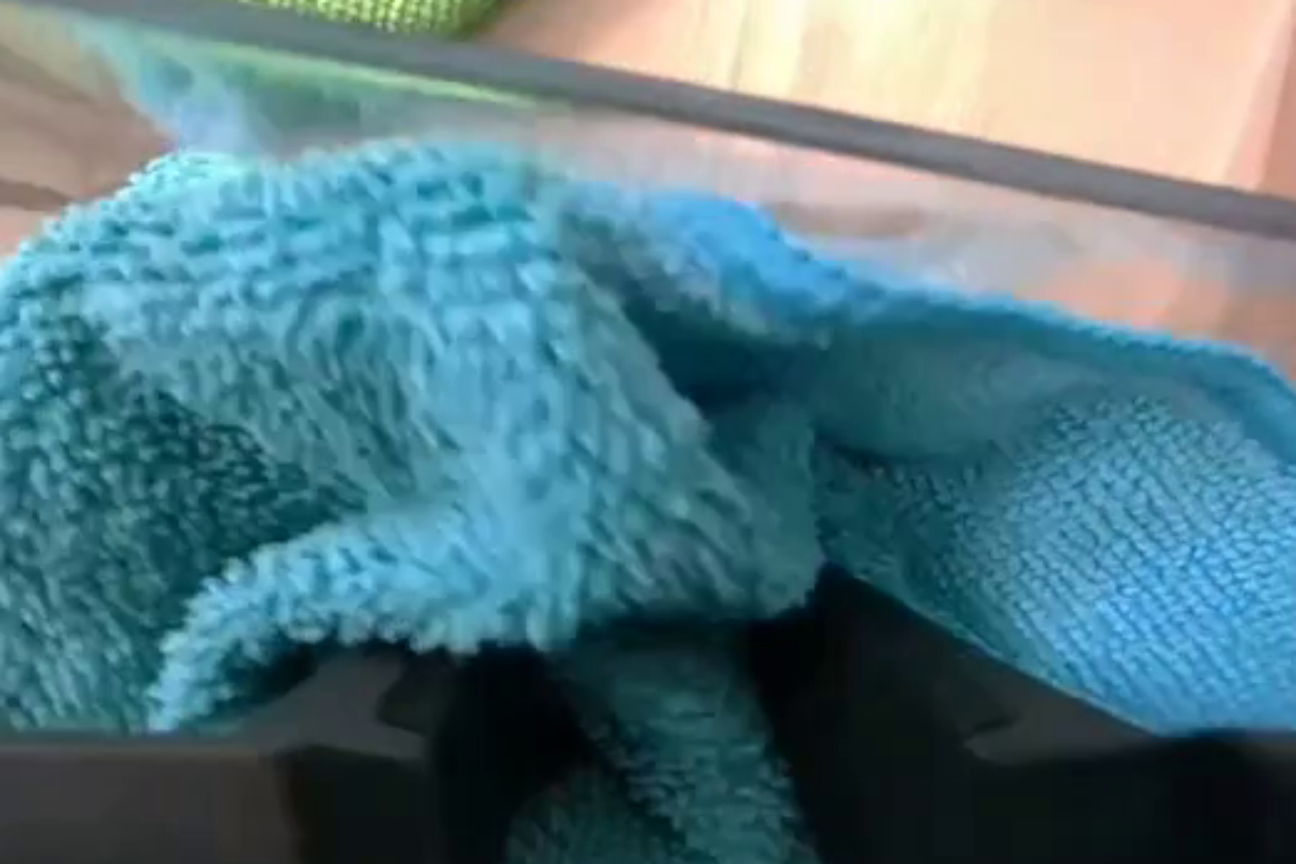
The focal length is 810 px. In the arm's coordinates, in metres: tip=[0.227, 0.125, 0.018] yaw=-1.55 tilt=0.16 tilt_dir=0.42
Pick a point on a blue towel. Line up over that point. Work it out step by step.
Blue towel: pixel (530, 405)
Spot straight below the gripper: (655, 576)
Error right in the image ≈ -0.011 m
Error up in the image ≈ 0.029 m
Image right, in the arm's axes = (cos(yaw), sin(yaw)) = (cos(-1.55), sin(-1.55)) = (0.021, -1.000)
Image up, in the arm's axes = (-sin(yaw), cos(yaw)) = (1.000, 0.021)
Move = error right · image right + error up · image up = -0.011 · (0.021, -1.000) + 0.029 · (1.000, 0.021) = (0.029, 0.012) m
New position = tip + move = (0.227, 0.125) + (0.029, 0.012) = (0.256, 0.137) m
Distance to move = √(0.029² + 0.012²) = 0.031 m
Lined up to begin with (within 0.02 m)? 0.031 ≥ 0.02, so no
